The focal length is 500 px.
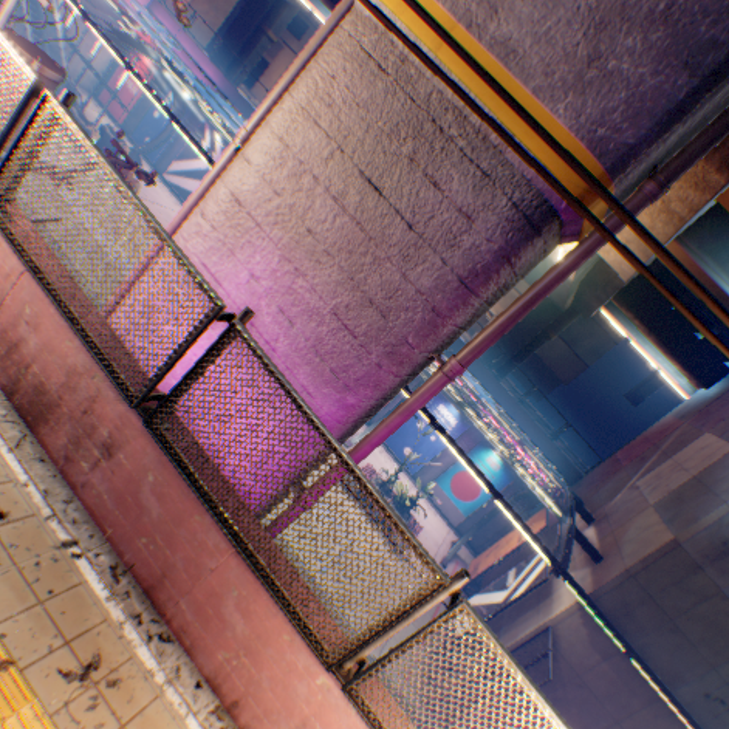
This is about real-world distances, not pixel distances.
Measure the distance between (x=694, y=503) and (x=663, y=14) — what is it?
13007mm

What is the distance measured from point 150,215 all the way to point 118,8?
21.8 metres

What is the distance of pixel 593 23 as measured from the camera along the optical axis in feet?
14.2

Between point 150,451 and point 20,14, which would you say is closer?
point 150,451

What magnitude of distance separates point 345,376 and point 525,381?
163ft

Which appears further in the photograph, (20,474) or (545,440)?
(545,440)

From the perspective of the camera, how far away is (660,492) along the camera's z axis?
15.4m

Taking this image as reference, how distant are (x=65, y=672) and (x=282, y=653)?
1.45m

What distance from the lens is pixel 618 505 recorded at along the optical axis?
17.1 m

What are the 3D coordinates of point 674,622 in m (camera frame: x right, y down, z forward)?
(8.22, 6.87, 12.31)

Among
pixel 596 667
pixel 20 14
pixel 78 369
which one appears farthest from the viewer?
pixel 20 14

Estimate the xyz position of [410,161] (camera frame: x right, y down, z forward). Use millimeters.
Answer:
(466, -1946, 4962)

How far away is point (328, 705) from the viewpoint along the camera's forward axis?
11.5ft

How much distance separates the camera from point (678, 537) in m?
12.3

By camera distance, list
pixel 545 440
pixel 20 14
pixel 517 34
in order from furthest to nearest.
pixel 20 14 > pixel 545 440 > pixel 517 34

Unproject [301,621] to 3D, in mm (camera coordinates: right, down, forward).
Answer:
(-462, 1907, 3544)

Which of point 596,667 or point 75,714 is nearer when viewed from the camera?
point 75,714

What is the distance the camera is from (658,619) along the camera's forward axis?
1244cm

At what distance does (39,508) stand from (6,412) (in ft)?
3.27

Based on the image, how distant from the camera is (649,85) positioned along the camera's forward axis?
420 centimetres

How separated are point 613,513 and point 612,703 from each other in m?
6.07

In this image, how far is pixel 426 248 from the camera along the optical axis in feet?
16.1

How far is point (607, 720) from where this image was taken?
1286 centimetres
